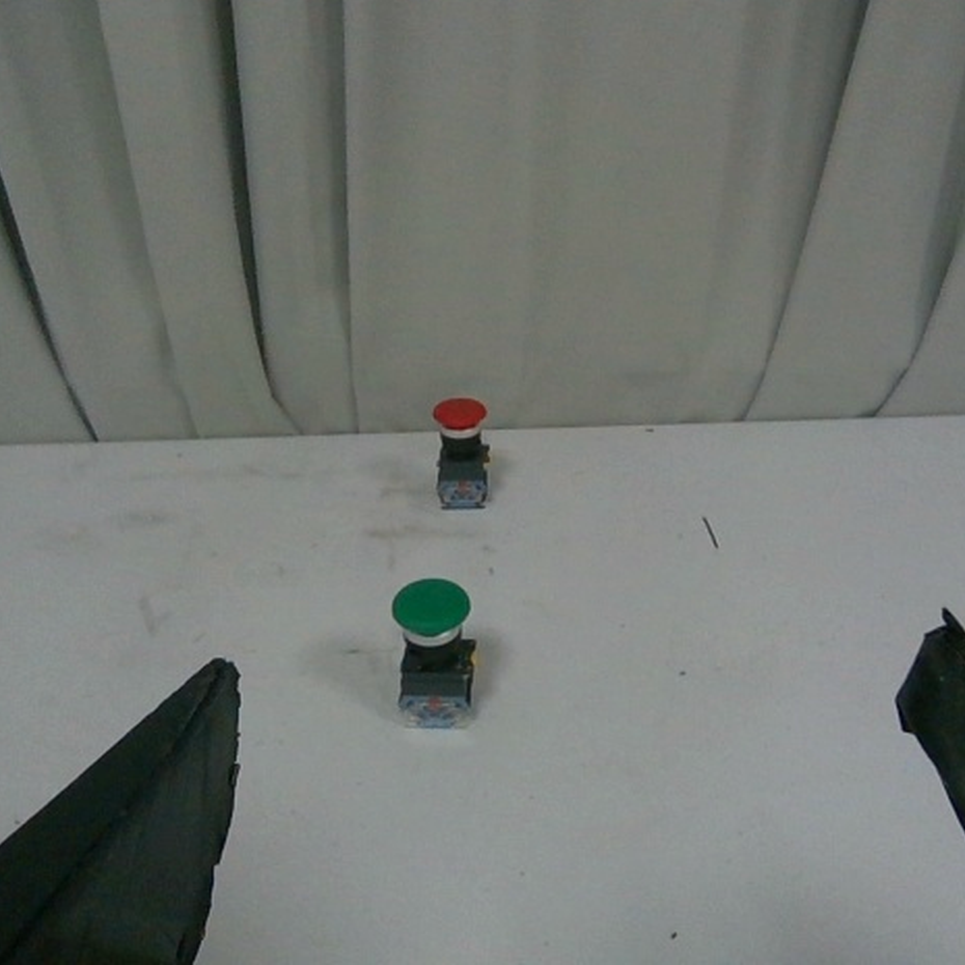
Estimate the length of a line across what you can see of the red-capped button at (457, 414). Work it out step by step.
Actual size: about 3.6 cm
Edge pixels: (434, 414), (486, 414)
Apparent size = 486 - 434 = 52 px
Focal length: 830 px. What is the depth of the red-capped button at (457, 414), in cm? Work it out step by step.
Distance = focal length * actual size / apparent size = 830 * 3.6 / 52 = 57.5 cm
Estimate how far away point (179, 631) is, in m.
0.505
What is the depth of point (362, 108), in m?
0.540
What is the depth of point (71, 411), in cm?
69.4
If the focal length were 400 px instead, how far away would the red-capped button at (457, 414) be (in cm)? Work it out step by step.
Distance = focal length * actual size / apparent size = 400 * 3.6 / 52 = 27.7 cm
